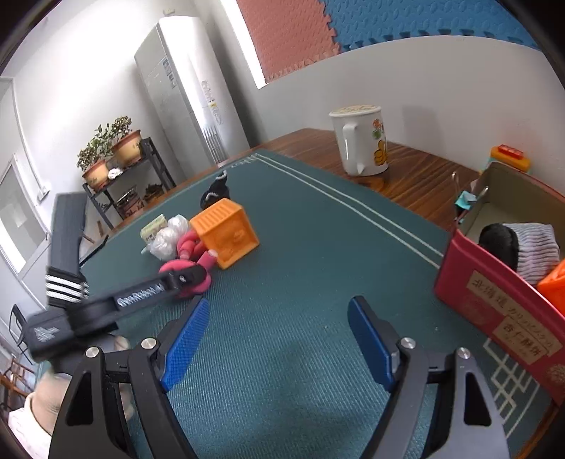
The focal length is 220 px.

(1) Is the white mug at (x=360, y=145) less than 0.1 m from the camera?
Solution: No.
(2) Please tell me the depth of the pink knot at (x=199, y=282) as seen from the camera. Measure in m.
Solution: 0.20 m.
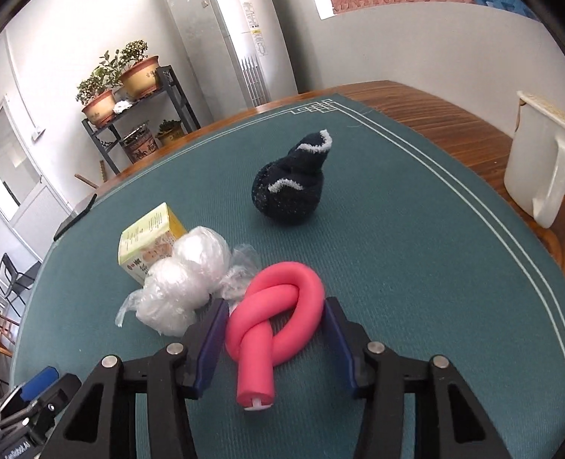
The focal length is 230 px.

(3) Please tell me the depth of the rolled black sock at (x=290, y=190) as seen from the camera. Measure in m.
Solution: 0.15 m.
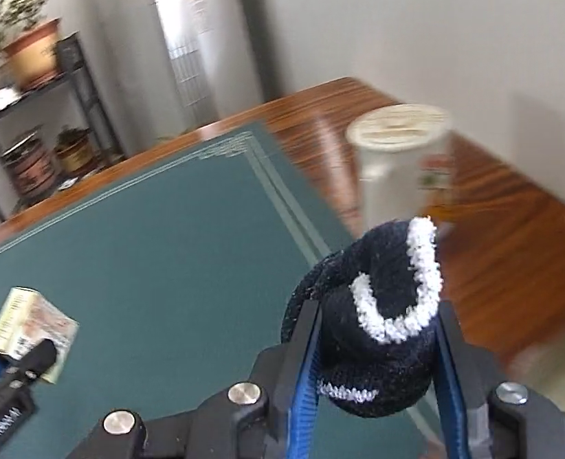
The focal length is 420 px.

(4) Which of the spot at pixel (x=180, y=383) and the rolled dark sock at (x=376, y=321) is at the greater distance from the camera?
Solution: The spot at pixel (x=180, y=383).
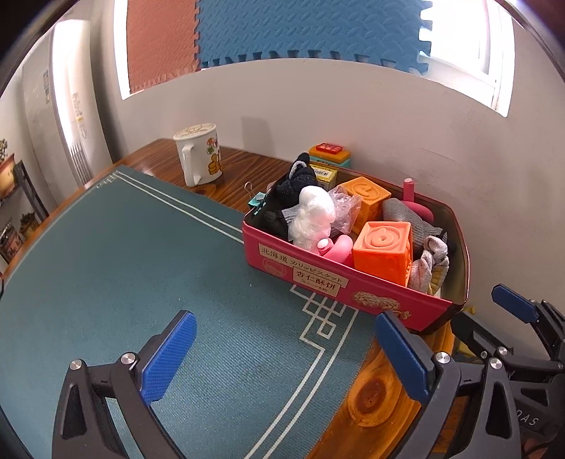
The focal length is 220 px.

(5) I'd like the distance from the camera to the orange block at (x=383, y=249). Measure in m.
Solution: 0.18 m.
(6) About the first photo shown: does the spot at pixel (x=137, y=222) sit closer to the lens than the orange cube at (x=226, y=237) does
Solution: No.
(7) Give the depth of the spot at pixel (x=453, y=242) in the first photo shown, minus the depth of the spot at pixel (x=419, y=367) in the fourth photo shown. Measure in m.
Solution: 0.04 m.
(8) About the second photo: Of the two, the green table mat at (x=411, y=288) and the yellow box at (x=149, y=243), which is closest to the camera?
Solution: The green table mat.
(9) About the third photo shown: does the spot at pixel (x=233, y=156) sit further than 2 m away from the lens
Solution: No.
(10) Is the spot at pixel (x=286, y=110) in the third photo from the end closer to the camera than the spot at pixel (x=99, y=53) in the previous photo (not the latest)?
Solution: Yes.
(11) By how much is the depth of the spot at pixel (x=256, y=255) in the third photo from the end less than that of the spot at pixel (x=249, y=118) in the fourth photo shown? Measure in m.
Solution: 0.25 m.
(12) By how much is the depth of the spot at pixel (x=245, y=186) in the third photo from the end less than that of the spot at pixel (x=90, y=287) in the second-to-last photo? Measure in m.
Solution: 0.22 m.
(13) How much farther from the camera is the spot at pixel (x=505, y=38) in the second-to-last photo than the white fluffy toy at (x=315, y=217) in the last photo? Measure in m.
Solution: 0.14 m.
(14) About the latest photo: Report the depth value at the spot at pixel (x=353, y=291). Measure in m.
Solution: 0.19 m.
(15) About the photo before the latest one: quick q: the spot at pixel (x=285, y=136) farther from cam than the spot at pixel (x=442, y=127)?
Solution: Yes.
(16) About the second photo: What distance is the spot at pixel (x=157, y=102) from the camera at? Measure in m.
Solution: 1.17 m.
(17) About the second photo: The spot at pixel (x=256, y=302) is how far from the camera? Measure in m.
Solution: 0.11 m.
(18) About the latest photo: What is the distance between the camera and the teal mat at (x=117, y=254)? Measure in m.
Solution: 0.26 m.
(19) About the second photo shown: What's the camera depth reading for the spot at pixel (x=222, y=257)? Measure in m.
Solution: 0.13 m.
